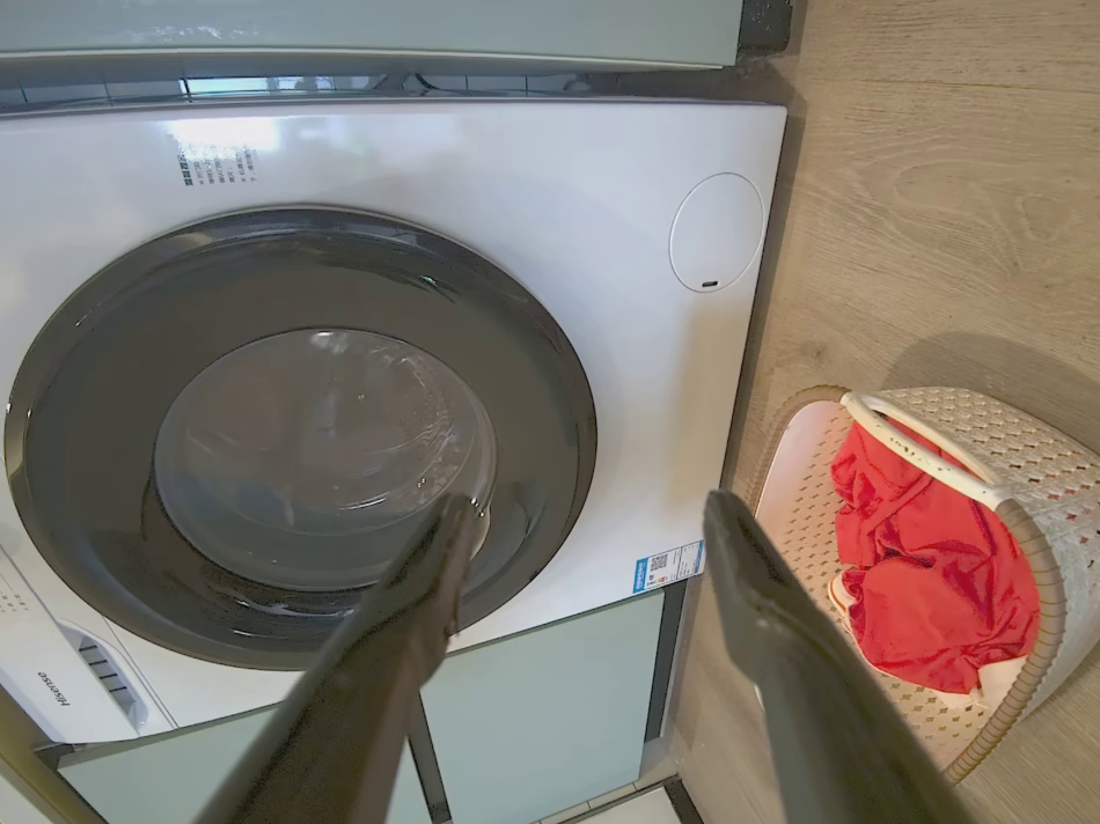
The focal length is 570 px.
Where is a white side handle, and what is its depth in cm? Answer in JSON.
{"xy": [865, 406], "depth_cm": 35.5}
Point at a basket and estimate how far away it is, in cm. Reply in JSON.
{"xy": [1071, 507], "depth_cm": 30.2}
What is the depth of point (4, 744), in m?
0.55
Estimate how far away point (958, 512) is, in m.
0.40
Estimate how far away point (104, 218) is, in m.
0.39
